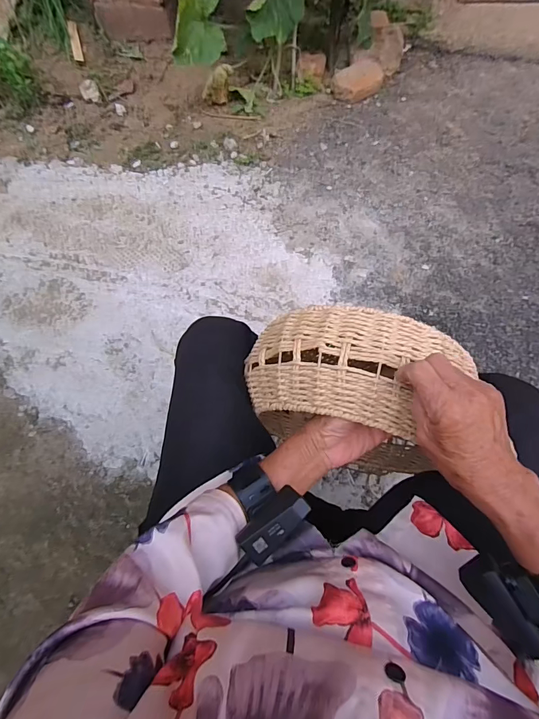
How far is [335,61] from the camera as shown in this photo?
157.1 cm

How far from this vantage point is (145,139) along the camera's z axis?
1457 millimetres

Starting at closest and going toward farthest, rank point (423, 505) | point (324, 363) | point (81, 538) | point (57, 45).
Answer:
point (324, 363) → point (423, 505) → point (81, 538) → point (57, 45)

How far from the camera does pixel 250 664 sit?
0.229m

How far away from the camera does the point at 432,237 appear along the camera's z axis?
120.4 cm

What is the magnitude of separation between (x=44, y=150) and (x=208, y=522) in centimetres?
164.5

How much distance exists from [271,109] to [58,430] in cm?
138.5

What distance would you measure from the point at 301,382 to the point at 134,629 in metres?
0.252

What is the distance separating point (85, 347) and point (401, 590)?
37.94 inches

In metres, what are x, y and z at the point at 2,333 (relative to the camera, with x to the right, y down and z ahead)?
(-0.751, -0.073, 1.070)

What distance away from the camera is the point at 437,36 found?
1.701 meters

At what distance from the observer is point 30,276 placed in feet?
3.768

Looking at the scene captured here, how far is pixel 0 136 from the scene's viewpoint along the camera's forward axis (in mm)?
1483

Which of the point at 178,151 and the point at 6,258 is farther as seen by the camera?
the point at 178,151

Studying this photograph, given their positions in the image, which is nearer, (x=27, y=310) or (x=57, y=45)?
(x=27, y=310)

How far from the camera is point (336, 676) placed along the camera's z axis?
222 mm

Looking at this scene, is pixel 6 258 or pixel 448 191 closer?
pixel 6 258

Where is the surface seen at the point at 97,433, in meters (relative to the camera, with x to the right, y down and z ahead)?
(-0.421, 0.181, 0.929)

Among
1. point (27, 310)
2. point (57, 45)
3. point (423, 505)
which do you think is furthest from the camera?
point (57, 45)

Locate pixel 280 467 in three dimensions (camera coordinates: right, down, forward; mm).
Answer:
(11, 112, 396)

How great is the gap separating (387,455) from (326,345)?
29.5 cm

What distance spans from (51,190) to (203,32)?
0.720m

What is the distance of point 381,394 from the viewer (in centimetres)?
37.9
